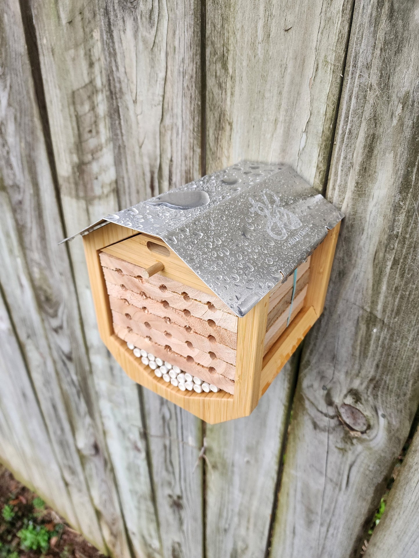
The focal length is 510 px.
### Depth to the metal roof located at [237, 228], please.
460 millimeters

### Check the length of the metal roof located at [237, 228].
254 millimeters

